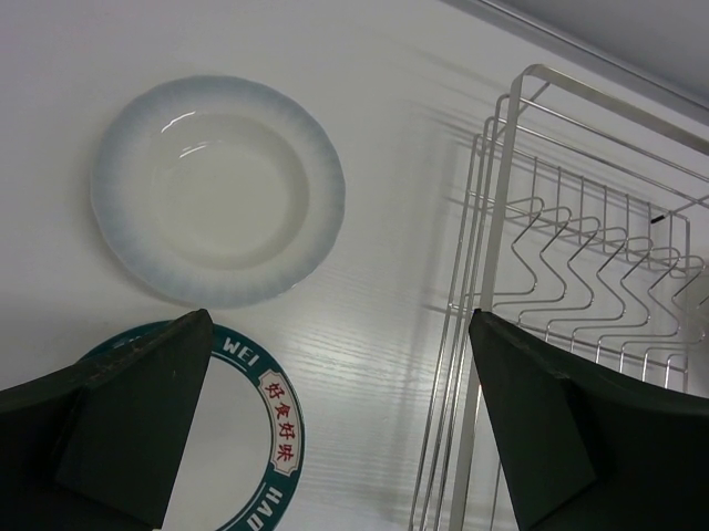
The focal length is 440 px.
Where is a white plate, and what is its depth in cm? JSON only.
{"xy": [217, 181], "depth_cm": 34.6}
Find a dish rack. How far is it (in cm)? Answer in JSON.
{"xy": [582, 205], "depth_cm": 46.4}
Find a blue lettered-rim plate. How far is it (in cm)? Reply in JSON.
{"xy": [245, 453], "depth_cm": 31.5}
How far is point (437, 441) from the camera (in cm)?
36.1
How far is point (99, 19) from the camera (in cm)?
34.3
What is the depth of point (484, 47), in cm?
46.7
